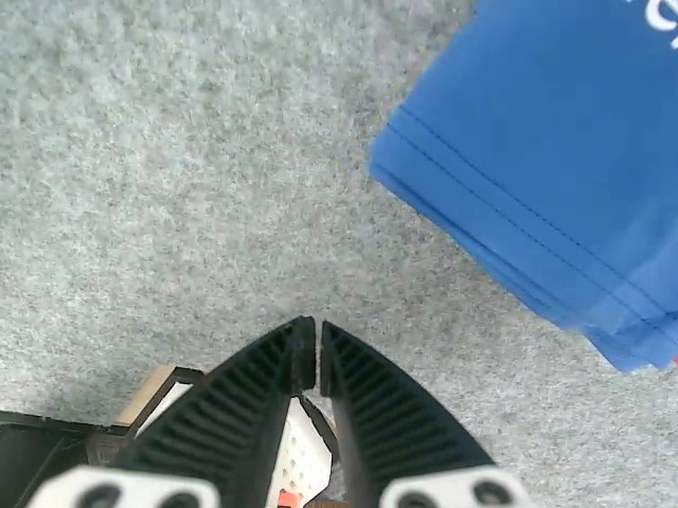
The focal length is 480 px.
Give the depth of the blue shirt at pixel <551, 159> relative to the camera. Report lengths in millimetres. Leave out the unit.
142
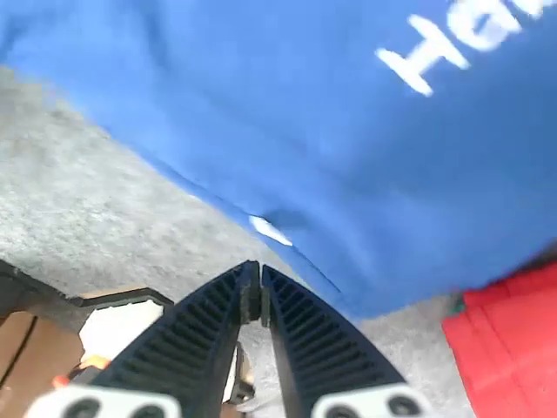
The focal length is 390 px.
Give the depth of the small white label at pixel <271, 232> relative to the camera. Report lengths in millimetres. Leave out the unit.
193
